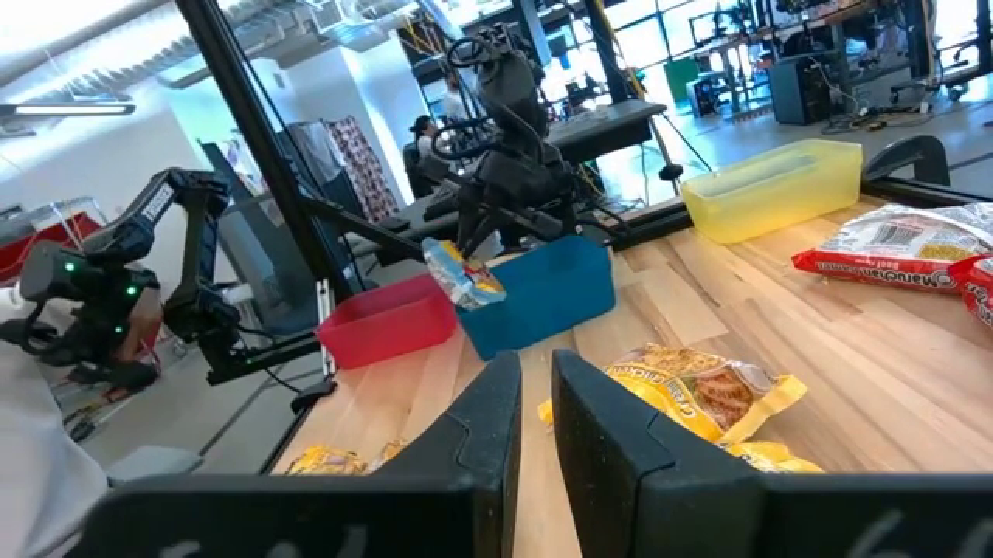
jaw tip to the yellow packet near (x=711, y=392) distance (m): 0.25
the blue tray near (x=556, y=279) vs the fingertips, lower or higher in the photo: higher
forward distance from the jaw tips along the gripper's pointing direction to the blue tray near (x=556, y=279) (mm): 415
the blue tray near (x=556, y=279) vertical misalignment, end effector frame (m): down 0.13
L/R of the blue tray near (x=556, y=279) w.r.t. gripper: right
